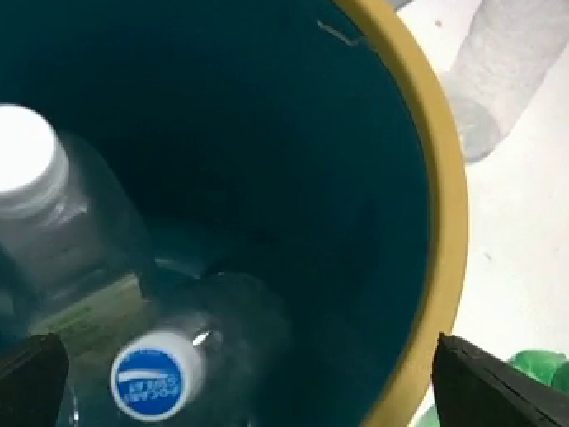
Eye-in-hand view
Looking at the surface at column 213, row 51 and the bin located at column 439, row 203, what sits nearer the lens is the bin located at column 439, row 203.
The surface at column 213, row 51 lies at a distance from the bin located at column 439, row 203 of about 5.2 inches.
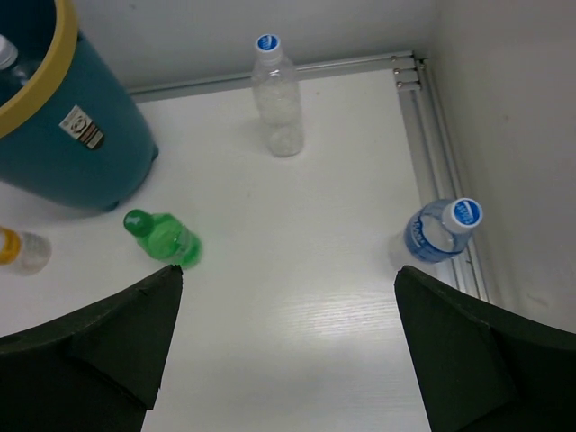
Looking at the green bottle located at column 164, row 238 and the aluminium edge rail located at column 441, row 153, what sits nearer the lens is the green bottle.
The green bottle located at column 164, row 238 lies at a distance from the aluminium edge rail located at column 441, row 153 of about 18.0 inches.
